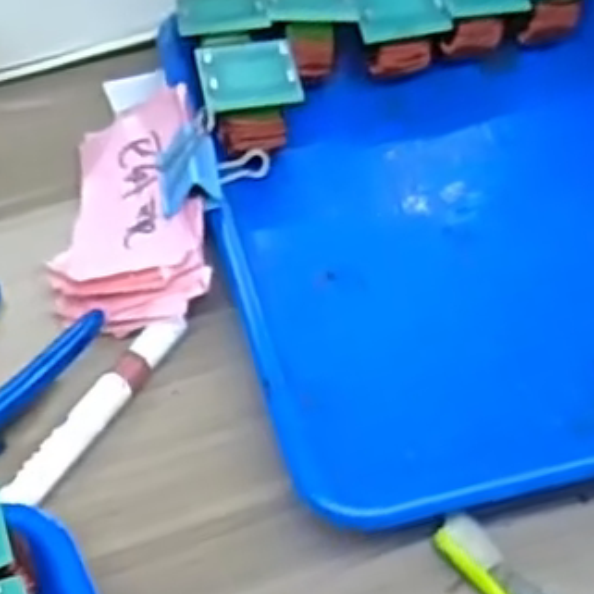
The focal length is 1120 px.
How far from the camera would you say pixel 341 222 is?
566 millimetres

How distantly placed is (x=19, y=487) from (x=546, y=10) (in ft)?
1.279

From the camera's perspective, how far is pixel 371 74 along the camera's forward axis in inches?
25.01

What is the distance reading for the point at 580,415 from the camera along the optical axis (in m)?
0.481

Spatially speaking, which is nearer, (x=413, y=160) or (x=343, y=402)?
(x=343, y=402)

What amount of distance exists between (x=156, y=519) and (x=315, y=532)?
0.064 m

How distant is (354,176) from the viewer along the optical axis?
1.927 ft

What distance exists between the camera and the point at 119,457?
46.4 cm

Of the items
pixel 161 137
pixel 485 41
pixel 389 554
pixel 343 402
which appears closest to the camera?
pixel 389 554

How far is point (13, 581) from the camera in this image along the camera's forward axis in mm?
379

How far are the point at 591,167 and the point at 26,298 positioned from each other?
0.294m

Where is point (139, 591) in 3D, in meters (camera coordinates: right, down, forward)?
(-0.061, 0.114, 0.425)

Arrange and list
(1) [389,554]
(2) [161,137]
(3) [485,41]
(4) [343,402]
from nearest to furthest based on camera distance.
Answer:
(1) [389,554] → (4) [343,402] → (2) [161,137] → (3) [485,41]

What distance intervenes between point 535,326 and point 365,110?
0.168m

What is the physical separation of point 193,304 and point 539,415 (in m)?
0.161

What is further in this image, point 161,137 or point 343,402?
point 161,137

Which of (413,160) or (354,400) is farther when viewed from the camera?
(413,160)

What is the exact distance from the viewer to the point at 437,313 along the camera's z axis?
1.756 ft

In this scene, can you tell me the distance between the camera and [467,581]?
0.435m

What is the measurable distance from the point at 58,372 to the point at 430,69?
0.293 metres

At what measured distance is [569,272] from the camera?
54.6cm

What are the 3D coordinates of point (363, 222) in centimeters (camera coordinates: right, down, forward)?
(3.3, -3.6, 56.6)

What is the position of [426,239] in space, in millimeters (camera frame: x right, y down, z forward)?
(64, -28, 560)
